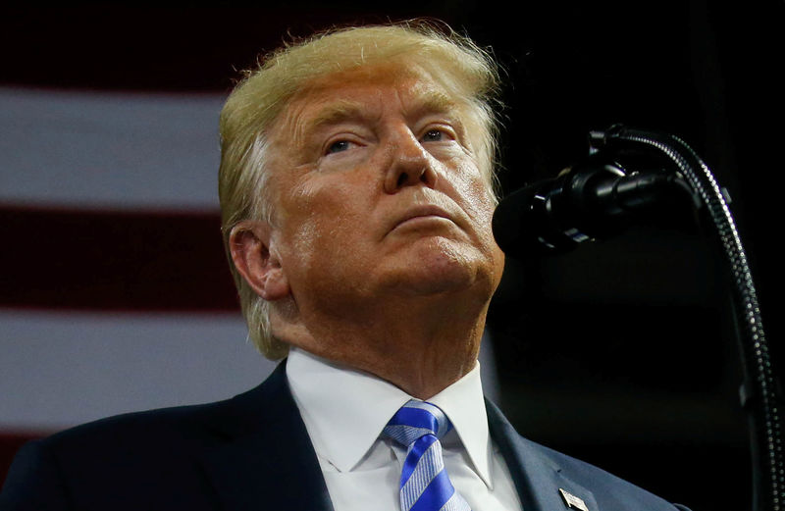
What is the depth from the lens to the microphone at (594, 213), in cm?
297.4
